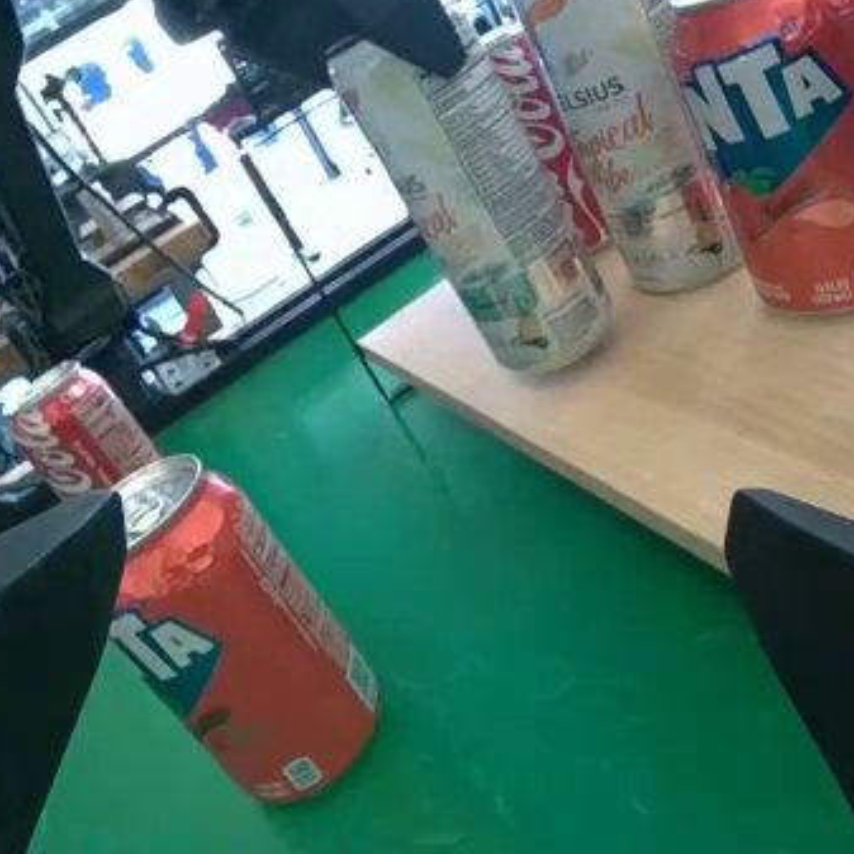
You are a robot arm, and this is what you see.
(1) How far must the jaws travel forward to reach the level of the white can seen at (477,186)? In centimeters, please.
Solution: 22.3 cm
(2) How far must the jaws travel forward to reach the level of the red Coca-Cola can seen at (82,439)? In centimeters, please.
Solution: 34.3 cm
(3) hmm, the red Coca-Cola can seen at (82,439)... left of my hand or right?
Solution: Left
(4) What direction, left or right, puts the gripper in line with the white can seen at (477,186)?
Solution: Right
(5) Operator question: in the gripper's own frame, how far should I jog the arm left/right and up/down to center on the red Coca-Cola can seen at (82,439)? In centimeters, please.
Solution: 17.6 cm left and 13.5 cm down
